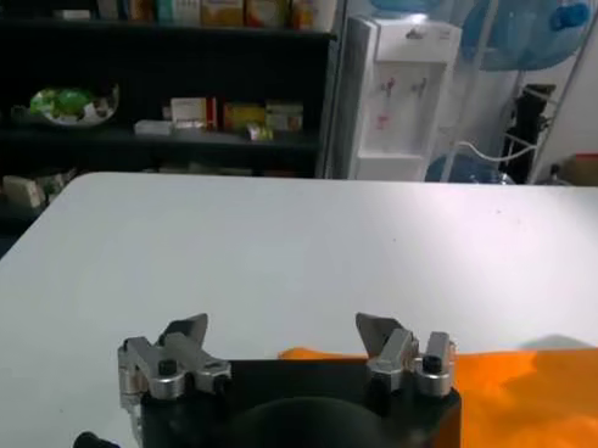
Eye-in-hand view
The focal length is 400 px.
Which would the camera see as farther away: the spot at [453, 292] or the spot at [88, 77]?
The spot at [88, 77].
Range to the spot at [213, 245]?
Approx. 34.8cm.
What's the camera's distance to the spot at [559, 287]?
Approx. 33.8cm.
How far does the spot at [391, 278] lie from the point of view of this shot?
Approx. 33.0cm.
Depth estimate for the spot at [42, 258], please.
Approx. 31.4cm.
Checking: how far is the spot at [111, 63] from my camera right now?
Approx. 152.5cm.
